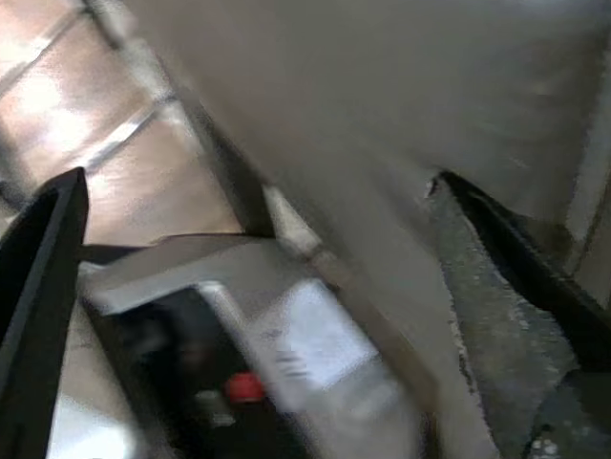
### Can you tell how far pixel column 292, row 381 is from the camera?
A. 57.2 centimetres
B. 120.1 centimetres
A. 57.2 centimetres

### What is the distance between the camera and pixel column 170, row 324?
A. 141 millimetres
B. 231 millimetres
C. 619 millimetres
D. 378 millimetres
C. 619 millimetres

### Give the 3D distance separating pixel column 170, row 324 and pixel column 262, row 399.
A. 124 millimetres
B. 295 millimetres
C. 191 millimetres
A. 124 millimetres

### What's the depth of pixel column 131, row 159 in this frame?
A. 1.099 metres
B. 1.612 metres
A. 1.099 metres

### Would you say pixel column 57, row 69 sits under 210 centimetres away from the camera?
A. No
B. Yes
B. Yes

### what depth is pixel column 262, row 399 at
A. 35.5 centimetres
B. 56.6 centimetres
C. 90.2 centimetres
B. 56.6 centimetres

